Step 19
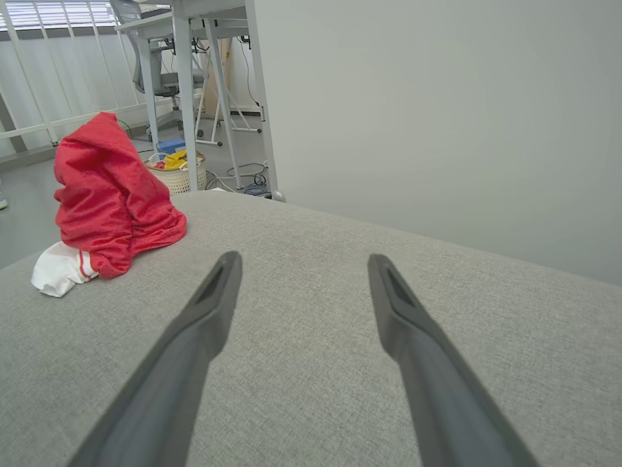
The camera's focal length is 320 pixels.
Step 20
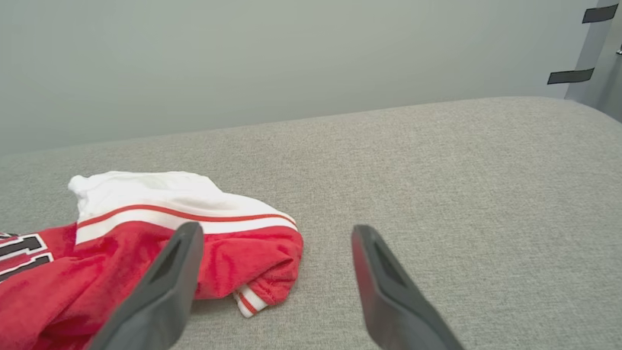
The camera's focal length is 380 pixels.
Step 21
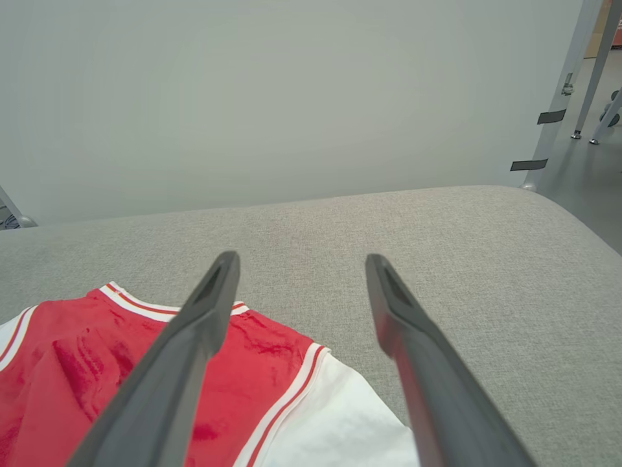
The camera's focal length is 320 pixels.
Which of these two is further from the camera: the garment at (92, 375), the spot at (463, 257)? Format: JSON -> {"result": "spot at (463, 257)"}
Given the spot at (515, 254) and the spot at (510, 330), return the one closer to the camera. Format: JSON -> {"result": "spot at (510, 330)"}
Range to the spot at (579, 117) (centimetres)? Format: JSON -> {"result_cm": 144.7}
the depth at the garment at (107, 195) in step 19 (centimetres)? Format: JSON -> {"result_cm": 34.7}
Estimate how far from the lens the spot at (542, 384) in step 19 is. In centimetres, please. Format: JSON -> {"result_cm": 20.2}
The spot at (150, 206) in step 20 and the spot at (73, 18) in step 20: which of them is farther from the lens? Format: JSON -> {"result": "spot at (73, 18) in step 20"}
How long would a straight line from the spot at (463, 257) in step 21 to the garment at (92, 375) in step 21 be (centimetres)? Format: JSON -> {"result_cm": 33.8}
